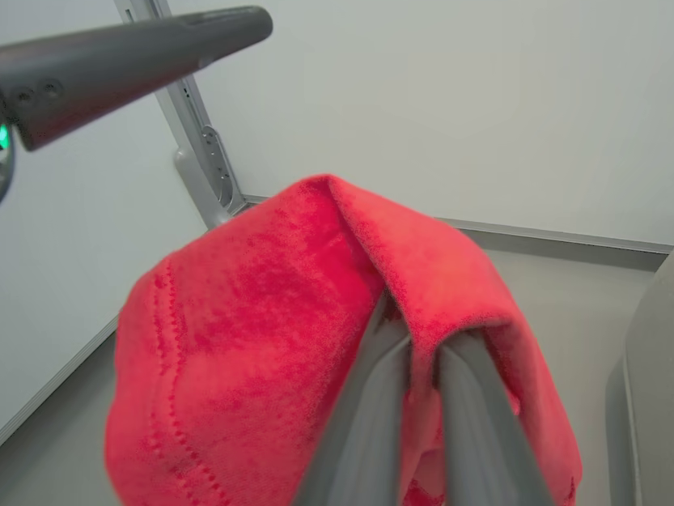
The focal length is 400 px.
Quick check: how far is the spot at pixel (574,274) from the spot at pixel (95,465) in millimeters? Roughly is fine. Leave out the unit.

799

Please tell me whether the spot at pixel (270,136) or the spot at pixel (461,371) is farther from the camera.

spot at pixel (270,136)

Estimate depth: the spot at pixel (642,59). In millimeters, please. Roughly is fine. Leave out the unit.

443

